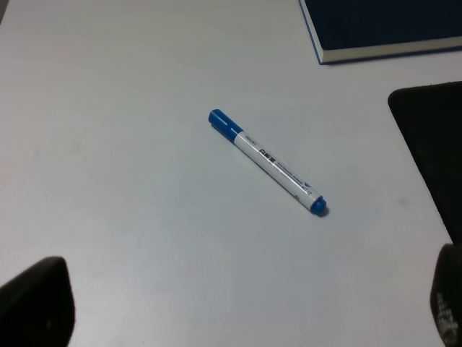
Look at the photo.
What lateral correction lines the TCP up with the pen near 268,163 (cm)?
For the pen near 268,163: 3 cm to the right.
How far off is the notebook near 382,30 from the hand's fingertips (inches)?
It's 17 in.
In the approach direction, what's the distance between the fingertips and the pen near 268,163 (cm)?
About 25 cm along the axis.
